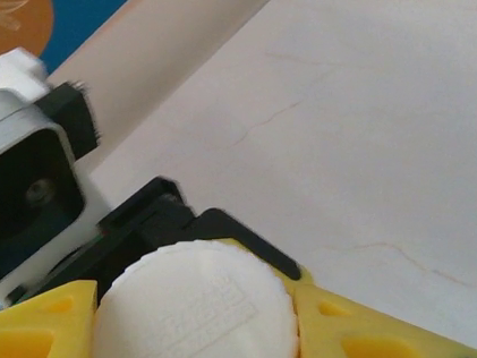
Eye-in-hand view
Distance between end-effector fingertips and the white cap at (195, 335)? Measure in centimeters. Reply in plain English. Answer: Straight-line range from the fingertips to the white cap at (195, 335): 1.4 cm.
